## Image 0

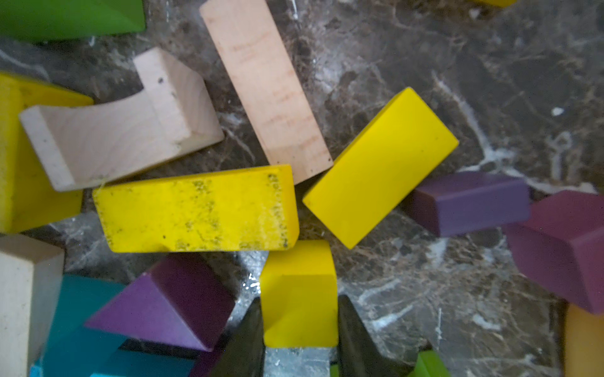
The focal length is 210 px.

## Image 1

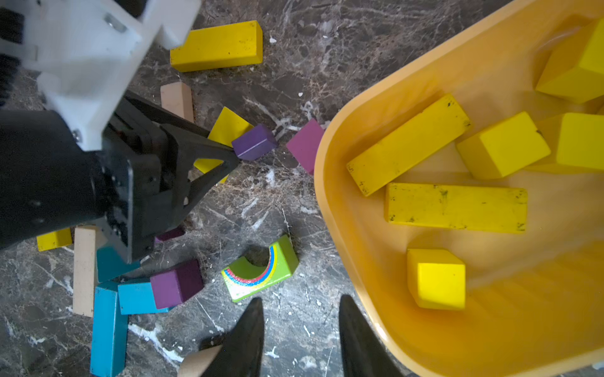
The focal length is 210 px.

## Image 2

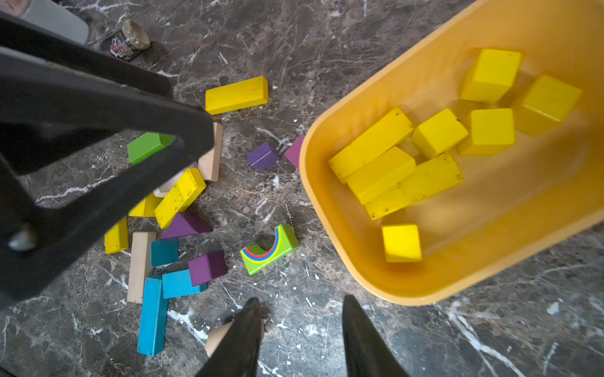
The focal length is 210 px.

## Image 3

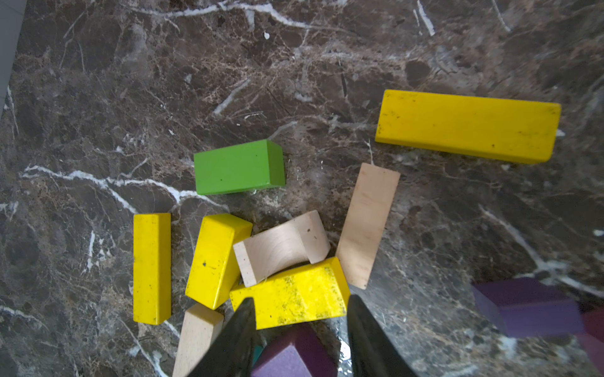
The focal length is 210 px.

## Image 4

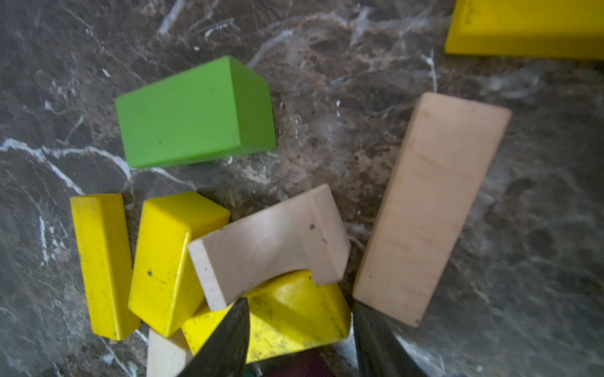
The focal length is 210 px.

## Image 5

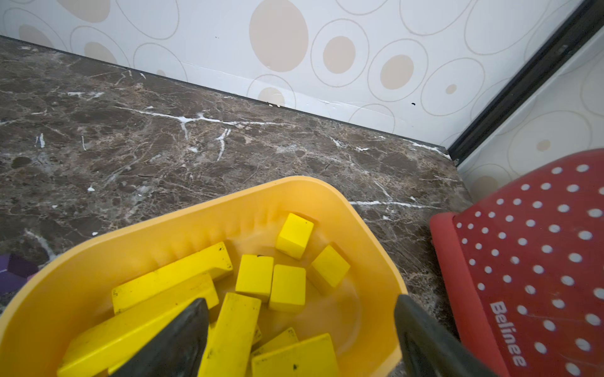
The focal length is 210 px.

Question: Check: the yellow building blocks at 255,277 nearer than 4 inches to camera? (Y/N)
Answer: N.

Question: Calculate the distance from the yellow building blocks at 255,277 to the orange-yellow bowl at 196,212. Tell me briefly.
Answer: Around 2.9 inches.

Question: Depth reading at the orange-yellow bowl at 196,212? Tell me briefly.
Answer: About 7.1 inches.

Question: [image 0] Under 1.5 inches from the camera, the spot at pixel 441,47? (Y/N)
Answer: N.

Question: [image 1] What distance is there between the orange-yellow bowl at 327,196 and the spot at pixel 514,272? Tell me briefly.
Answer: 6.2 inches or so.

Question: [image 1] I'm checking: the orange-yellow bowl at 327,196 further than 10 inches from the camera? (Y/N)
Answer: N.

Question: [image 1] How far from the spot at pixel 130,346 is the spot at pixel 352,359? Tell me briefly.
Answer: My estimate is 11.3 inches.

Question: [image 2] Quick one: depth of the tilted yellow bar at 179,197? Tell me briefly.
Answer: Its depth is about 11.0 inches.

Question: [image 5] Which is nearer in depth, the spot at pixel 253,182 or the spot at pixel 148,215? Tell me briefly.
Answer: The spot at pixel 148,215, it seems.

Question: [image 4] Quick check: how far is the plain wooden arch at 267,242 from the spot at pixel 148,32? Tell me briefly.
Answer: About 5.0 inches, straight-line.

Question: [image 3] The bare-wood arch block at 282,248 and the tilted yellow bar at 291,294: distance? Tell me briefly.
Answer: About 1.2 inches, straight-line.

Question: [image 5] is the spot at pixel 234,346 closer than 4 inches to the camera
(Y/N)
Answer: N.

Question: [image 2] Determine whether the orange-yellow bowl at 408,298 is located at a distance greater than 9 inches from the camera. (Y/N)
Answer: N.

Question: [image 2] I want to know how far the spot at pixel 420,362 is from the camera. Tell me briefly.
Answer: Estimated at 8.0 inches.

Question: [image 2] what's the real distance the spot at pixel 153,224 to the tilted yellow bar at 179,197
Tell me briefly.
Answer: 3.2 inches or so.

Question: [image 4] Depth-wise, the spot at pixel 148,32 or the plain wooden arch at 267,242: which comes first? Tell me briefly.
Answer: The plain wooden arch at 267,242 sits closer.

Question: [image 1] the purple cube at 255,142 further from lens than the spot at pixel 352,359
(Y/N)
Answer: Y.

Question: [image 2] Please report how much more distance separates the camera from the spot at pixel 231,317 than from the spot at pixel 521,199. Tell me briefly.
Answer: 2.9 inches, approximately.

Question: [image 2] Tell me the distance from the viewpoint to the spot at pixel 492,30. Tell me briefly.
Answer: Approximately 7.3 inches.

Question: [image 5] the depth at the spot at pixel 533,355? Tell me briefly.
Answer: That's 6.4 inches.

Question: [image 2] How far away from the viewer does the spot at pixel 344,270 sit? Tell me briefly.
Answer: The depth is 9.1 inches.

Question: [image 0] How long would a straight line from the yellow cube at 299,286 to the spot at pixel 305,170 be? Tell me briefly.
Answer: About 1.7 inches.

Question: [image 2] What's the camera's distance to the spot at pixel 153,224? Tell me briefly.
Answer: Depth: 12.5 inches.

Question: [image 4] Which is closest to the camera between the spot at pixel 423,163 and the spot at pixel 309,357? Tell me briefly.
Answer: Going with the spot at pixel 423,163.

